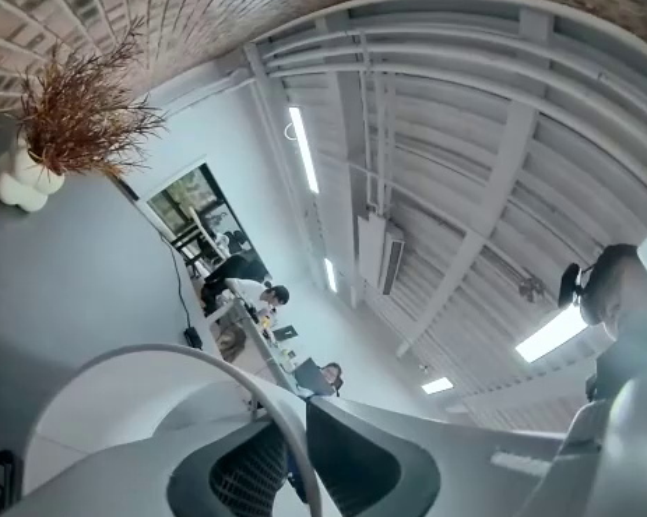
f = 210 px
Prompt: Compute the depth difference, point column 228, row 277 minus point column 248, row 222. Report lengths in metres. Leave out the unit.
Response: -2.23

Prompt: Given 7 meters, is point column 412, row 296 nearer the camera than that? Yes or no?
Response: Yes.

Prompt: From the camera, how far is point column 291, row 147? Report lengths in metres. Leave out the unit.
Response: 3.41

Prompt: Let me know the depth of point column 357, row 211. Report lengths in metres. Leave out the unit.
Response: 3.23

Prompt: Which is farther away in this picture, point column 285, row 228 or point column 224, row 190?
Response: point column 285, row 228

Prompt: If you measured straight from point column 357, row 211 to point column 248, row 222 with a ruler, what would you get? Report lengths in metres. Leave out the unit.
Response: 2.44

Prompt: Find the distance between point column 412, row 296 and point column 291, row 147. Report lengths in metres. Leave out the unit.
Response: 3.27

